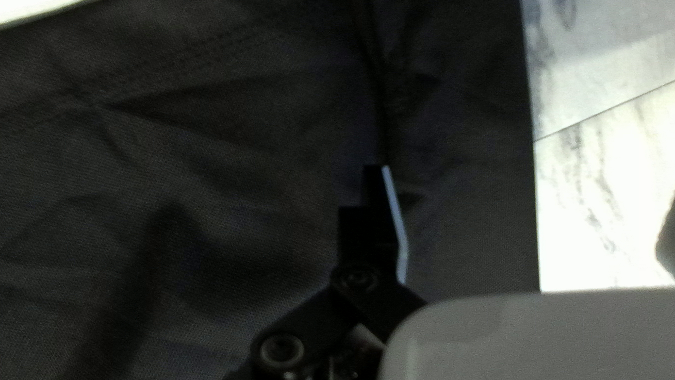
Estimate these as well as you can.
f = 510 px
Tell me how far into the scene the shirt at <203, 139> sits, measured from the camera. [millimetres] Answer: 147 millimetres.
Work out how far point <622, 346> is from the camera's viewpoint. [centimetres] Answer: Roughly 7.1 centimetres.
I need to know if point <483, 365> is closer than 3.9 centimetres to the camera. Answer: Nope
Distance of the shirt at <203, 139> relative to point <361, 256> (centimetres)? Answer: ~6.2 centimetres
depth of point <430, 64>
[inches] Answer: It's about 6.3 inches away.
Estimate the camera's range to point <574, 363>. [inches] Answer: 2.7 inches from the camera.
